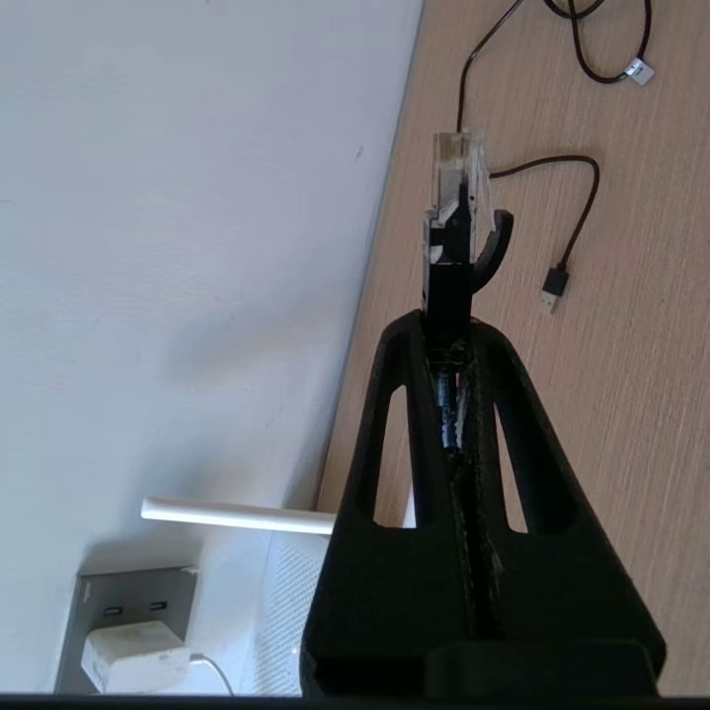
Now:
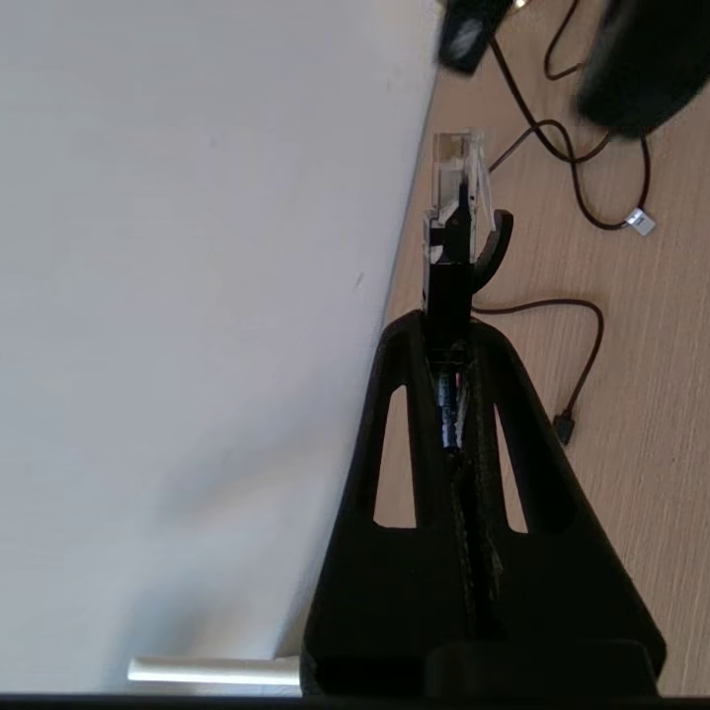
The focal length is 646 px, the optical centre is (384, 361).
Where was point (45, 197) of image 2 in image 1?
[42, 39]
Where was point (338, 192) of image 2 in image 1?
[336, 56]
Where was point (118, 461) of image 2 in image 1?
[124, 313]
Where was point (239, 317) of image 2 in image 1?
[239, 178]
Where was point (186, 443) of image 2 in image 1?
[190, 301]
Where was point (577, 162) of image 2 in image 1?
[577, 17]
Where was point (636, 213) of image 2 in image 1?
[635, 64]
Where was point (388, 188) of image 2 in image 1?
[387, 56]
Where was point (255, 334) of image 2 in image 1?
[255, 196]
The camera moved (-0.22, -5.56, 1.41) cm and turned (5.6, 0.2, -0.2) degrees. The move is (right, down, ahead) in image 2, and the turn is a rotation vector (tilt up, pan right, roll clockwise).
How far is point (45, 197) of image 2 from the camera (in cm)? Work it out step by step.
Match in image 1: (42, 39)
Lens distortion: small
Without the rotation = (42, 39) rotated by (-5.6, -0.2, 0.2) degrees = (55, 113)
Parallax in y = 113 − 197 = -84 px
Pixels from centre = 113 − 361 = -248 px
Depth = (focal length × move down − pixels from centre × move ahead) ÷ parallax = (646 × (-5.56) − (-248) × 1.41) ÷ (-84) = (-3591.76 − (-349.68)) ÷ (-84) = -3242.08 ÷ (-84) = 38.6 cm
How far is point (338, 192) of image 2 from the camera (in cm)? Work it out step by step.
Match in image 1: (336, 56)
Lens distortion: small
Without the rotation = (336, 56) rotated by (-5.6, -0.2, 0.2) degrees = (337, 130)
Parallax in y = 130 − 192 = -62 px
Pixels from centre = 130 − 361 = -231 px
Depth = (focal length × move down − pixels from centre × move ahead) ÷ parallax = (646 × (-5.56) − (-231) × 1.41) ÷ (-62) = (-3591.76 − (-325.71)) ÷ (-62) = -3266.05 ÷ (-62) = 52.7 cm
